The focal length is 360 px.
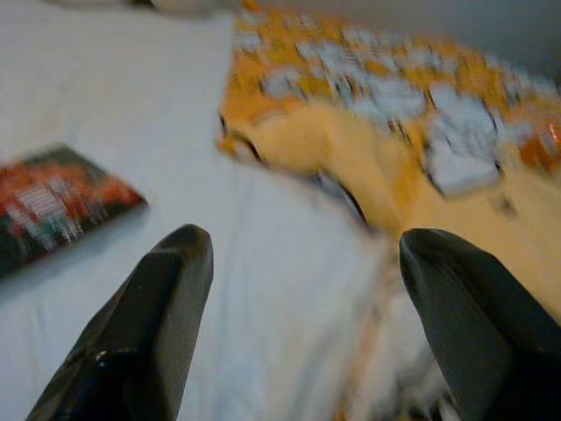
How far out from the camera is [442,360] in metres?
0.084

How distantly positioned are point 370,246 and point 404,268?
9.30 inches

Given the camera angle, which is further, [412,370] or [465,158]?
[465,158]

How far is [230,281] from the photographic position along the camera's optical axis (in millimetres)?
290

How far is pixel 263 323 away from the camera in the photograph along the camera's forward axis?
271 mm

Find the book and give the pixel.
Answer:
[52, 206]

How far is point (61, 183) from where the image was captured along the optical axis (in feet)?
1.103

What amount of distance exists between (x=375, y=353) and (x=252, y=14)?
107.2cm

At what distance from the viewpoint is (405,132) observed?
0.465 meters

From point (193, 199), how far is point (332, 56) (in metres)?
0.618

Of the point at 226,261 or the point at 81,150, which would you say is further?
the point at 81,150

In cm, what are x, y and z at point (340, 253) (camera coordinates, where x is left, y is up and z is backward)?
(-5.5, -4.1, -32.5)

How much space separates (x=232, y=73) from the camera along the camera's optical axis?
25.95 inches

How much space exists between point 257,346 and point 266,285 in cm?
4.9

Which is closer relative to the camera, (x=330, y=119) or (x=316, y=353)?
(x=316, y=353)

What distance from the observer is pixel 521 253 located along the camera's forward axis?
290mm

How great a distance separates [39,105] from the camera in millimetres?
479

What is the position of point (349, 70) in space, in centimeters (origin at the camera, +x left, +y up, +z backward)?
(-14.7, 29.2, -75.6)
